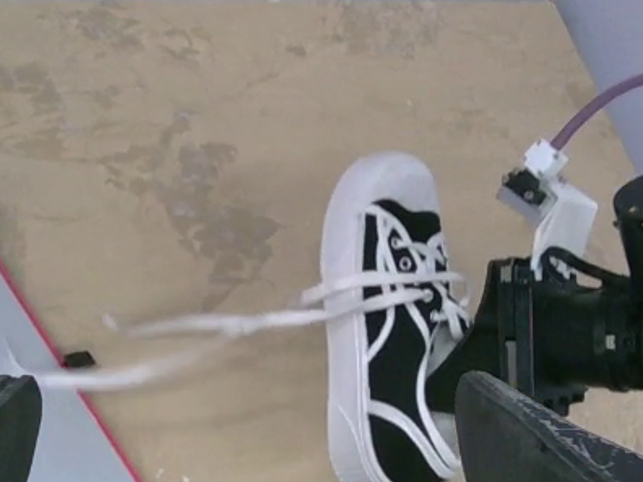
### Based on this photo, what's the distance between point (528, 34) and the shoe at (387, 346)?
My estimate is 61.6 cm.

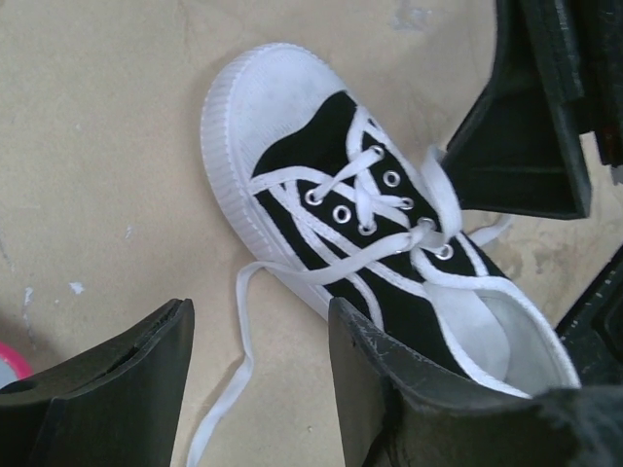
### Based on this photo, what's the distance between point (373, 189) and the shoe at (328, 185)?
My estimate is 2.2 cm.

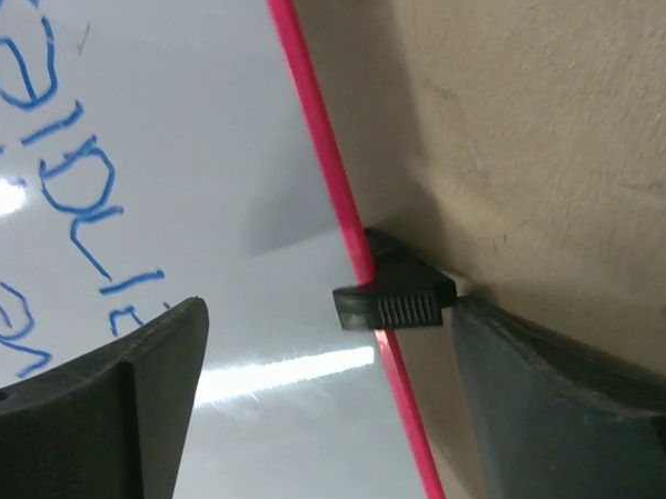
### Based on this photo, what's the distance between the small black clip at (394, 298) and point (238, 226)?
My estimate is 5.6 cm.

